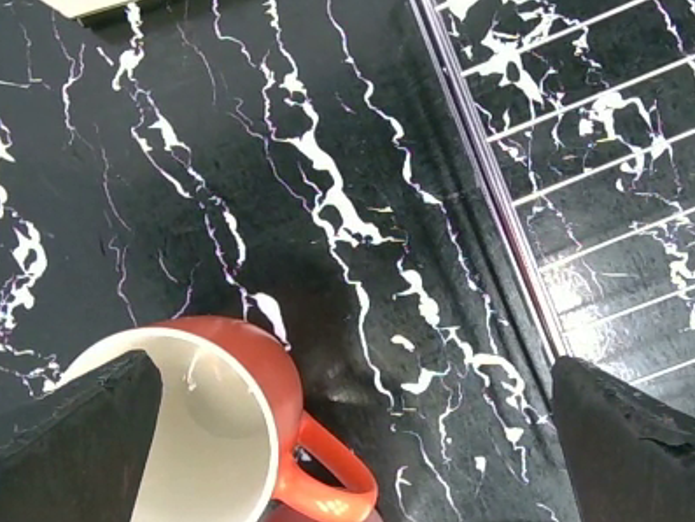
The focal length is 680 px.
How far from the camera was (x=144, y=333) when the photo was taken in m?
0.231

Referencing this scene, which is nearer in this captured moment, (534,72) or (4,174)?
(534,72)

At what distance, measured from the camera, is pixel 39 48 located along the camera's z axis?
0.339m

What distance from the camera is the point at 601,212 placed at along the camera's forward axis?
1.019ft

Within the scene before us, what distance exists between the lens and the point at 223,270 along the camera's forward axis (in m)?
0.331

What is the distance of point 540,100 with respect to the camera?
1.025 ft

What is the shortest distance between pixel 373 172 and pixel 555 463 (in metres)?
0.161

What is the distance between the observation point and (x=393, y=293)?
322mm

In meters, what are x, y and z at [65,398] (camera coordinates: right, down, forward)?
(-0.046, 0.022, 0.111)

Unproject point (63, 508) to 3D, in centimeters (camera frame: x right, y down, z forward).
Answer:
(-4.2, 3.7, 10.1)

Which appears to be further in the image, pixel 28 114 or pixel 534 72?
pixel 28 114

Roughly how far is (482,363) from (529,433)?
0.040 m

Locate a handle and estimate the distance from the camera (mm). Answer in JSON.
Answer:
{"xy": [347, 465], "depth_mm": 278}

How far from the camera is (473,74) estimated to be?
316 millimetres

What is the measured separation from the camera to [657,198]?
30.8cm

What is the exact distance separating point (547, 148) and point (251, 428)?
0.190 metres

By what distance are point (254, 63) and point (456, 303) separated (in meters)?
0.148

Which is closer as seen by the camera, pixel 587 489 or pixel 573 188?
pixel 587 489
